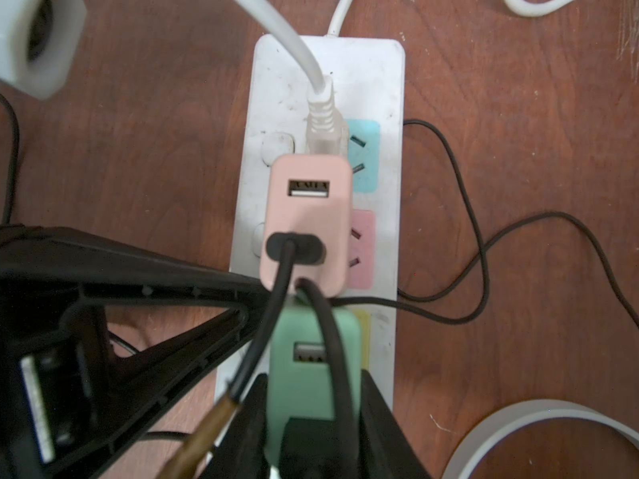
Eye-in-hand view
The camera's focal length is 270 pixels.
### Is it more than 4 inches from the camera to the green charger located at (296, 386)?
no

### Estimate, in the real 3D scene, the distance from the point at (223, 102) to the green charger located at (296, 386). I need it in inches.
6.2 inches

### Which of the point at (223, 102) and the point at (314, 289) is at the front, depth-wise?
the point at (314, 289)

